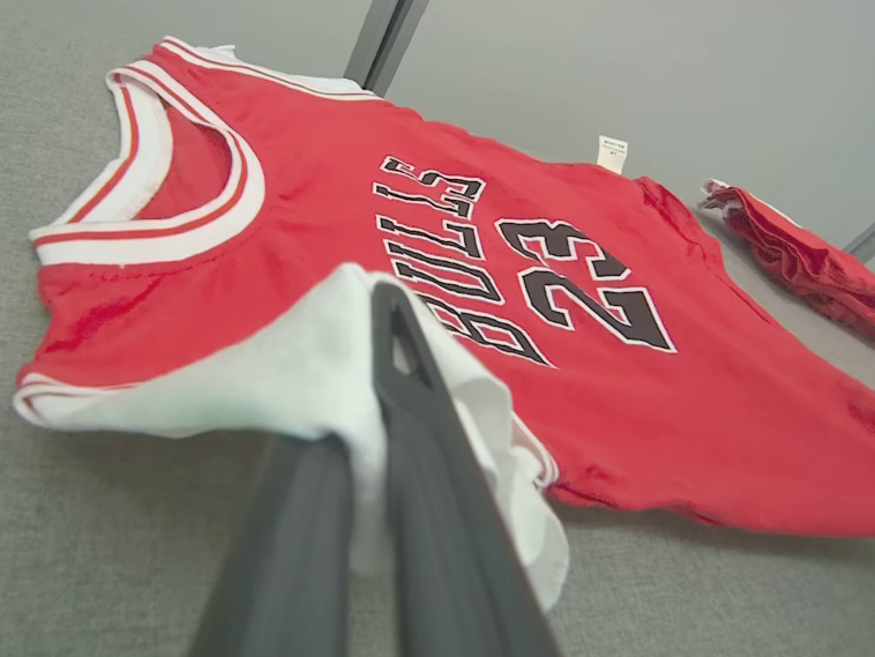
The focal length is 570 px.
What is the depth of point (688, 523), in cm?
23.6
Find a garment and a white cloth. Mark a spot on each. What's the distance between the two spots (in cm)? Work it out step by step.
Garment: at (832, 282), depth ~ 44.5 cm
White cloth: at (315, 382), depth ~ 7.9 cm
Gap in the image plane ~ 37.1 cm
Depth gap = 44.5 - 7.9 = 36.6 cm
Total distance = sqrt(gap in the image plane**2 + depth gap**2) = sqrt(37.1**2 + 36.6**2) = 52.1 cm
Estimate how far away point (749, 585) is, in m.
0.226
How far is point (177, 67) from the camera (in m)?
0.339
